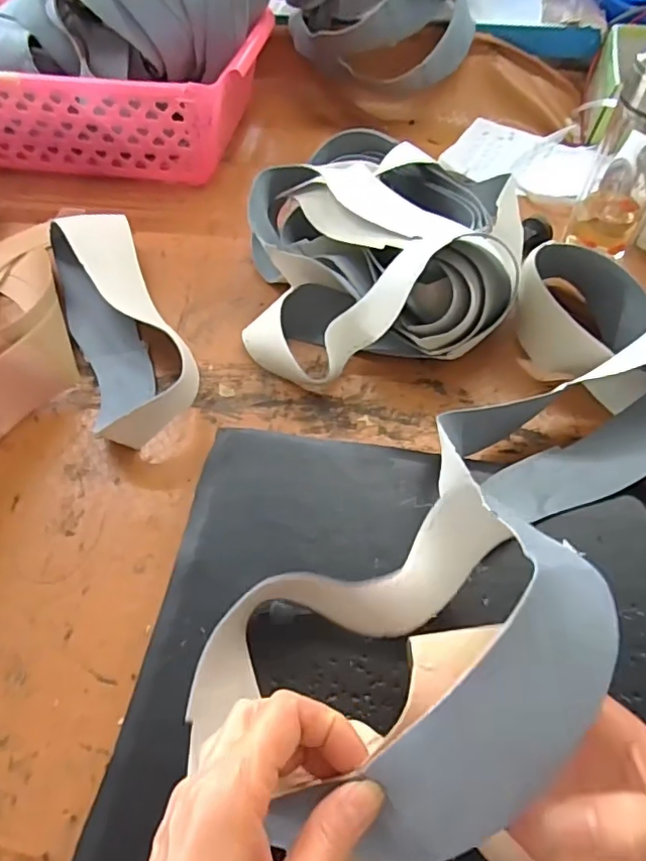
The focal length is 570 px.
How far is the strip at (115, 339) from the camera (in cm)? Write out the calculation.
Edge pixels: (79, 215), (140, 450)
True size ≈ 22.1 cm
Apparent size = sqrt((140 - 79)^2 + (450 - 215)^2) = 243 px
Depth = focal length * true size / apparent size = 570 * 22.1 / 243 = 51.8 cm
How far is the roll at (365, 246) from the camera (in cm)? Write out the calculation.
Edge pixels: (253, 257), (522, 257)
True size ≈ 26.2 cm
Apparent size = 522 - 253 = 269 px
Depth = focal length * true size / apparent size = 570 * 26.2 / 269 = 55.5 cm
